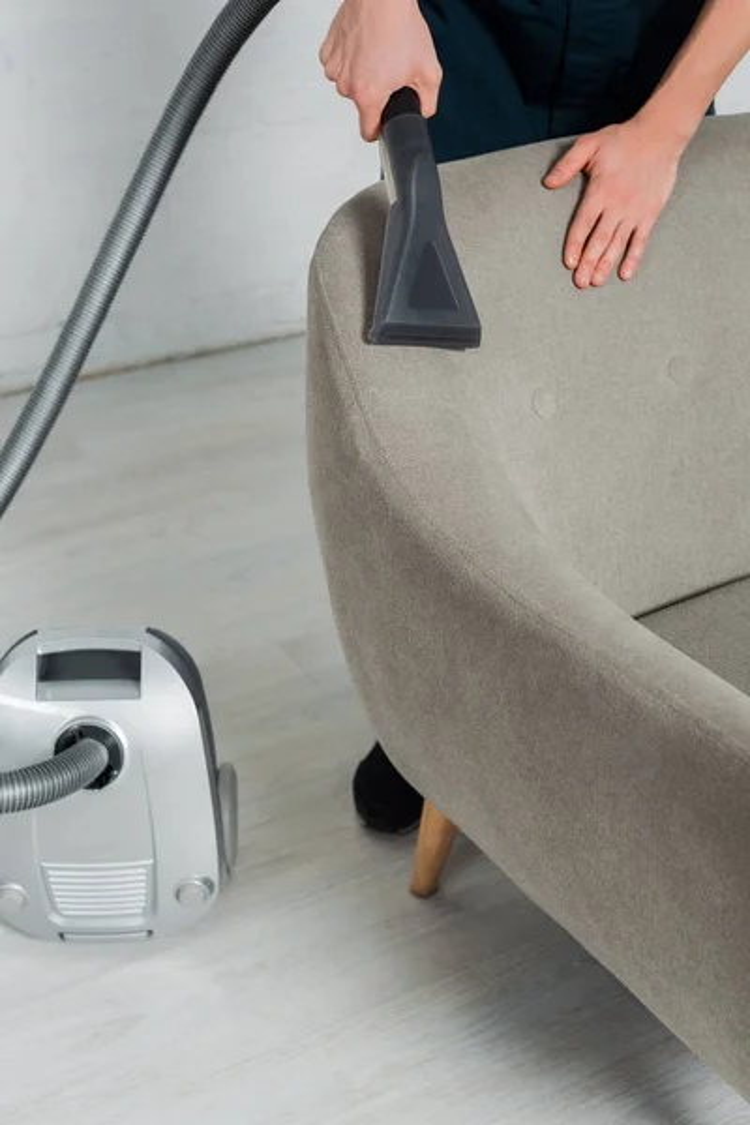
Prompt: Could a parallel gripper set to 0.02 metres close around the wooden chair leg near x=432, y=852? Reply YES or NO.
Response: NO

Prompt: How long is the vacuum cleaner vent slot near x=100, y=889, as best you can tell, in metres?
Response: 0.11 metres

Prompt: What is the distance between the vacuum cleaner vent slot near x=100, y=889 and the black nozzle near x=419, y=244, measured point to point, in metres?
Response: 0.75 metres

